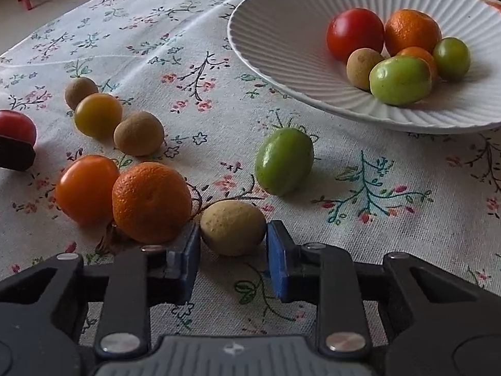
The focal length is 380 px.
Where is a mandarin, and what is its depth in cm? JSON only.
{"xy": [151, 202], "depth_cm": 15.5}
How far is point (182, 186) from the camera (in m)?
0.164
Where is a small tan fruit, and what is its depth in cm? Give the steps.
Pixel: (232, 227)
Endpoints: (233, 199), (233, 257)
Size in the image = 257 - 199 = 58 px
Actual size ≈ 2.3 cm
Distance = focal length * actual size / size in the image = 380 * 2.3 / 58 = 15.1 cm
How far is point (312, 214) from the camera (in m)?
0.170
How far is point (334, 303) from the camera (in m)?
0.069
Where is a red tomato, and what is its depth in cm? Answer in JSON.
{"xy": [11, 125], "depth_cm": 20.8}
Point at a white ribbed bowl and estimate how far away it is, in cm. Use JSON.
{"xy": [286, 39], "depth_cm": 24.5}
